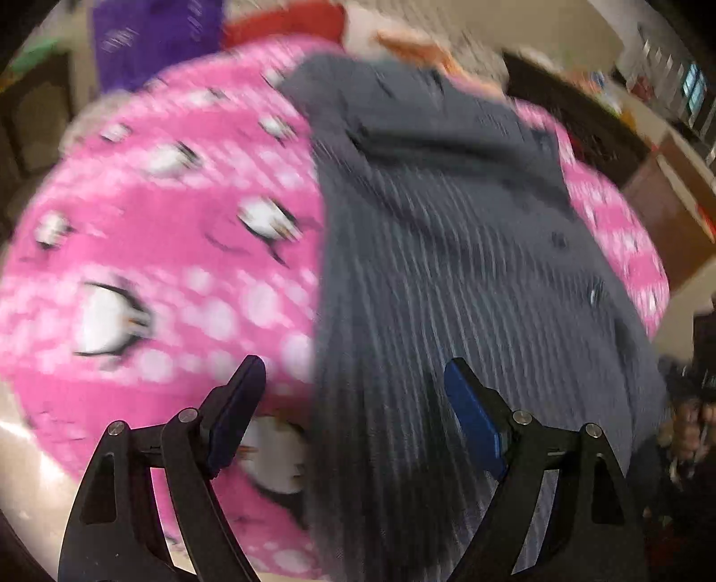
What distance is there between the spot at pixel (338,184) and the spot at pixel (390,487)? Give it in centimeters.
Roughly 20.5 centimeters.
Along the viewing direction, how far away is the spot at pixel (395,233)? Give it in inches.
About 7.3 inches.
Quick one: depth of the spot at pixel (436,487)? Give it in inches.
It's 4.0 inches away.
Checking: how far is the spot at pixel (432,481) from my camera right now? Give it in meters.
The camera is 0.103 meters from the spot at pixel (432,481).
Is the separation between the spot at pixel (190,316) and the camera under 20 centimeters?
yes
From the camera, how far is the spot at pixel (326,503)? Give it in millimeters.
Roughly 94 millimeters from the viewpoint.
